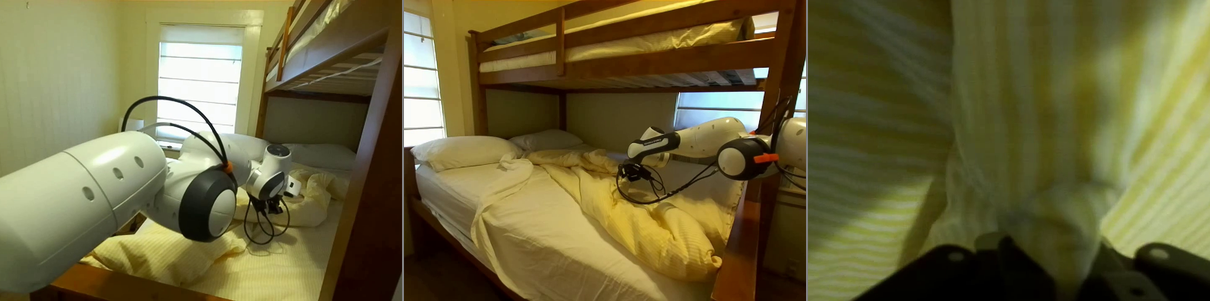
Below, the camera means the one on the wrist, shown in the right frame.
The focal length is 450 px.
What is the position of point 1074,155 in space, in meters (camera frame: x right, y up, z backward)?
(0.017, -0.001, -0.124)

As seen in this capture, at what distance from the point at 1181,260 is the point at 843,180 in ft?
0.421

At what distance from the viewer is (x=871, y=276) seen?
8.73 inches

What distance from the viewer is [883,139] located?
0.587ft

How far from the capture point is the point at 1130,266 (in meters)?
0.126

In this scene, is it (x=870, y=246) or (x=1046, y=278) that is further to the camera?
(x=870, y=246)

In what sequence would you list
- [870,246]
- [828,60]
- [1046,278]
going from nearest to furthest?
[1046,278]
[828,60]
[870,246]

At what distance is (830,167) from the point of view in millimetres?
173

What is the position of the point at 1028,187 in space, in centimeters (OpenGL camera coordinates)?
(0.5, -1.1, -12.9)

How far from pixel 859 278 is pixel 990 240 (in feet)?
0.370

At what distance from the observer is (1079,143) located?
123mm

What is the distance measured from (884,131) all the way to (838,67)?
3.4cm

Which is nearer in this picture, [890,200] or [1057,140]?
[1057,140]

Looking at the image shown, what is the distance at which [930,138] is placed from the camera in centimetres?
19.1

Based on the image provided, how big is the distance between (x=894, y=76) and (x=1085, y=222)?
0.303ft

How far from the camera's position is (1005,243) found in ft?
0.420

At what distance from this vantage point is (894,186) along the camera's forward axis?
0.632 feet

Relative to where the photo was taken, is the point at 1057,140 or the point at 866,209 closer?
the point at 1057,140

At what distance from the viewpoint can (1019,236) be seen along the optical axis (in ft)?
0.414

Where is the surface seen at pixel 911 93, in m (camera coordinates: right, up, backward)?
(-0.039, 0.023, -0.175)

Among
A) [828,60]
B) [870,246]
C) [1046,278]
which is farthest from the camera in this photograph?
[870,246]

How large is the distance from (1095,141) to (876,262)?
0.141 m

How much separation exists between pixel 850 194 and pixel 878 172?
0.052 ft
